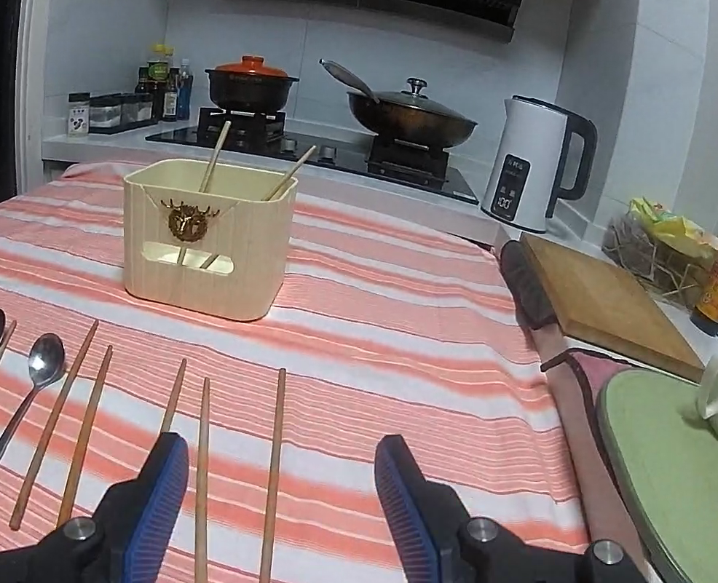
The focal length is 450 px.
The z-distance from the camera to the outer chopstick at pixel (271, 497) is 26.2 cm.
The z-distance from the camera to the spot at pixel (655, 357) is 42.1 cm.
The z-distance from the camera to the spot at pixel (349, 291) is 54.0 cm.
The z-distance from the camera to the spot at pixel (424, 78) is 128.1 cm.
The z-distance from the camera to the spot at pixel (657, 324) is 50.2 cm.
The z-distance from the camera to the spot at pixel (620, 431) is 28.9 cm.
